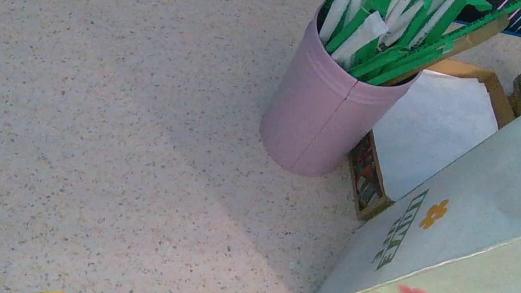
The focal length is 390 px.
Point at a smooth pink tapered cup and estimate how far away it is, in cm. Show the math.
Position in the image: (322, 111)
Edge pixels: (284, 77), (364, 135)
Size in the image = √((364 − 284)² + (135 − 77)²) = 99 px
True size ≈ 9.4 cm
Distance = focal length × true size / size in the image = 390 × 9.4 / 99 = 37.0 cm
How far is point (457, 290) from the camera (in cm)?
20.2
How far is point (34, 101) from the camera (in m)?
0.386
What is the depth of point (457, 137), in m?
0.482
